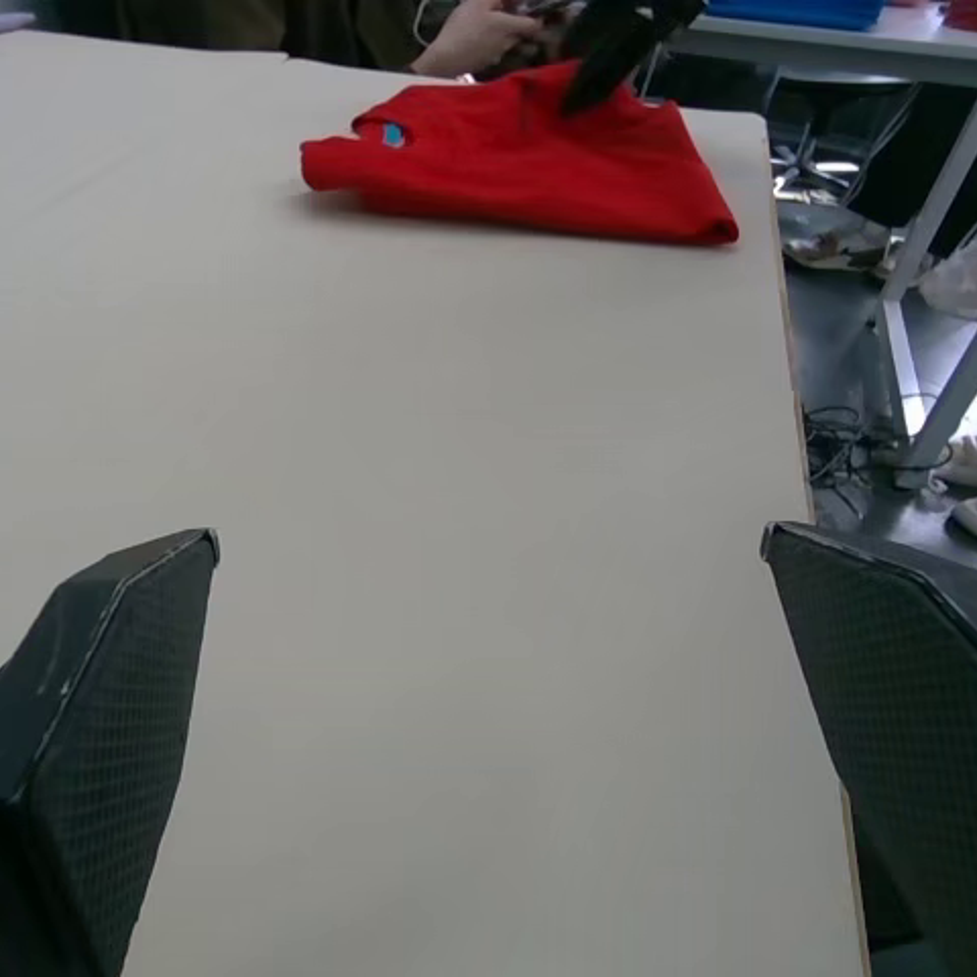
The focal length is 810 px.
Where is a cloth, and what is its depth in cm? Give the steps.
Position in the image: (491, 151)
Opposite edges: (353, 125), (703, 162)
Size in pixels = sqrt((703 - 353)^2 + (162 - 125)^2) = 352 px
True size: about 22.1 cm
Distance from the camera = focal length * true size / size in pixels = 810 * 22.1 / 352 = 50.9 cm
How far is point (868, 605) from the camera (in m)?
0.079
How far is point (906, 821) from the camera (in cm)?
7.2
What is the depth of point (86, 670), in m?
0.065
